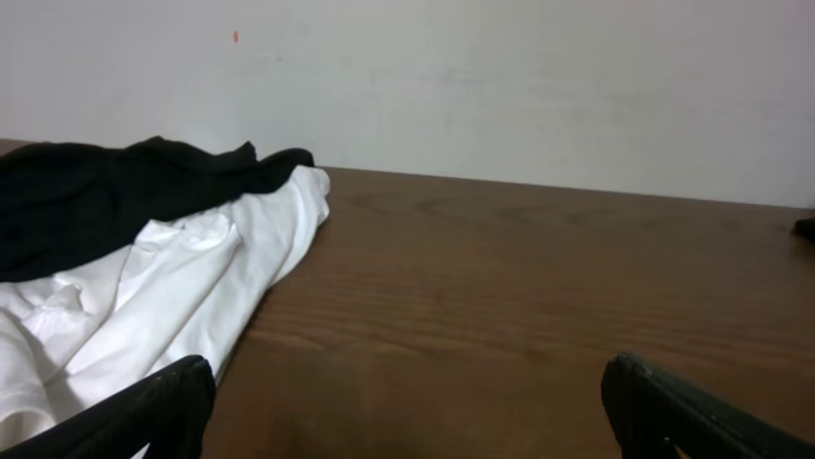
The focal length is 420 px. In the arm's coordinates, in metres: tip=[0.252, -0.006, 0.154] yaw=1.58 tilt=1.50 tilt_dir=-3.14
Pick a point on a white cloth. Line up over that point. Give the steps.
White cloth: at (103, 320)
Spot straight below the gripper: below the picture
Error right in the picture ≈ -0.191 m
Error up in the picture ≈ 0.140 m
Picture right, in the arm's axes = (cos(yaw), sin(yaw)) = (cos(1.58), sin(1.58)) = (-0.009, 1.000)
Picture up, in the arm's axes = (-sin(yaw), cos(yaw)) = (-1.000, -0.009)
Move = error right × picture right + error up × picture up = -0.191 × (-0.009, 1.000) + 0.140 × (-1.000, -0.009) = (-0.138, -0.192) m
Target = tip + move = (0.252, -0.006) + (-0.138, -0.192) = (0.114, -0.198) m
Distance to move = √((-0.138)² + (-0.192)²) = 0.236 m
Lined up before moving (within 0.02 m)? 0.236 ≥ 0.02, so no
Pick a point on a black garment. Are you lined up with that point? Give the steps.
Black garment: at (83, 191)
Spot straight below the gripper: below the picture
Error right in the picture ≈ -0.294 m
Error up in the picture ≈ 0.281 m
Picture right, in the arm's axes = (cos(yaw), sin(yaw)) = (cos(1.58), sin(1.58)) = (-0.009, 1.000)
Picture up, in the arm's axes = (-sin(yaw), cos(yaw)) = (-1.000, -0.009)
Move = error right × picture right + error up × picture up = -0.294 × (-0.009, 1.000) + 0.281 × (-1.000, -0.009) = (-0.278, -0.297) m
Target = tip + move = (0.252, -0.006) + (-0.278, -0.297) = (-0.026, -0.303) m
Distance to move = √((-0.278)² + (-0.297)²) = 0.407 m
Lined up (within 0.02 m)? 0.407 ≥ 0.02, so no
